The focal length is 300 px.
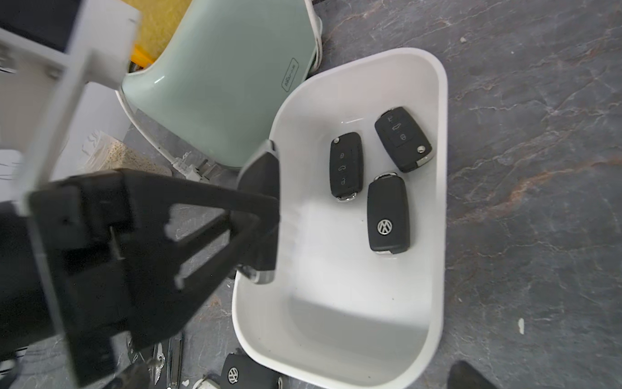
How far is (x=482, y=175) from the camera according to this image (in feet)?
0.823

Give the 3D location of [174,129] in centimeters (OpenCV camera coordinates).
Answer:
(-15.8, -6.9, 34.2)

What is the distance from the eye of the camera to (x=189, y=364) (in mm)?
336

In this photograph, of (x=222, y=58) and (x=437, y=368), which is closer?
(x=437, y=368)

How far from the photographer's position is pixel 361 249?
0.277 meters

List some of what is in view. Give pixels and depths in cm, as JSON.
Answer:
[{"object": "boxed key", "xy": [388, 213], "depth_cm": 26.0}, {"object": "storage box", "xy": [343, 324], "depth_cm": 25.9}]

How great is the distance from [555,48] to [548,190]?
12.0 cm

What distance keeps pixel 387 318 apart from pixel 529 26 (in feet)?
0.884

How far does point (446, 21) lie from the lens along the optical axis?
0.330 meters

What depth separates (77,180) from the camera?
10.0 centimetres

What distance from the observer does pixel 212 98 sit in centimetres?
30.4

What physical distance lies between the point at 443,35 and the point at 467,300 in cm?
24.9

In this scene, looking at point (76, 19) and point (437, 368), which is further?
point (437, 368)

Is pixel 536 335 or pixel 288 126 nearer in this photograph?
pixel 536 335

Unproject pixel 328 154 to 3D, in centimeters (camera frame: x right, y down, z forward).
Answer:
(1.8, -4.1, 33.9)

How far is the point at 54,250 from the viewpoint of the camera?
9.2 cm

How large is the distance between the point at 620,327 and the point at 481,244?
0.263 feet

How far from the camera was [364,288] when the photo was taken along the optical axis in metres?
0.262
